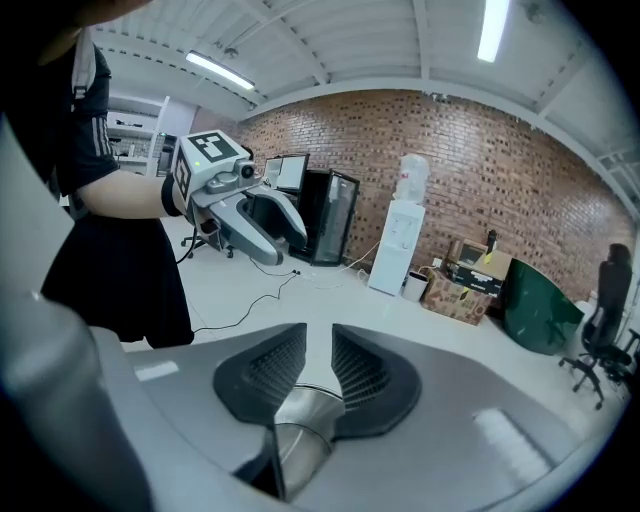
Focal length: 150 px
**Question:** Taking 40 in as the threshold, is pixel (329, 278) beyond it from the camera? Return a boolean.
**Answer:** true

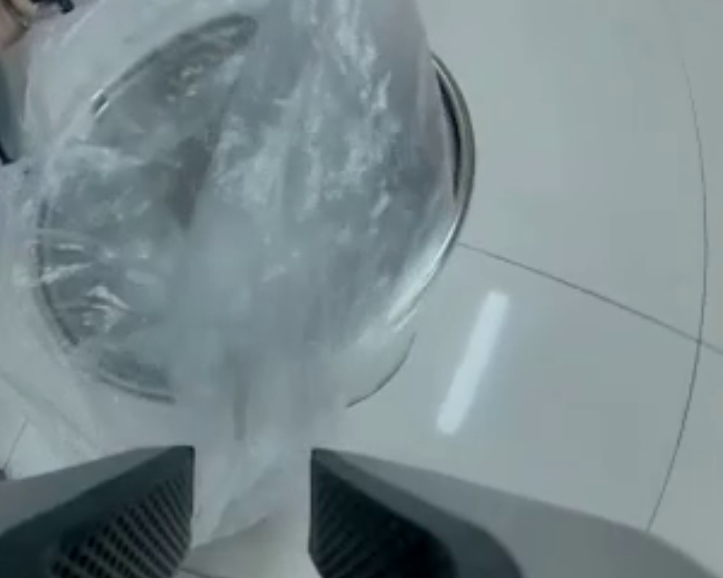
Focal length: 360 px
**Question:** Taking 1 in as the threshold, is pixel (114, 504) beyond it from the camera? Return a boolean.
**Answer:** true

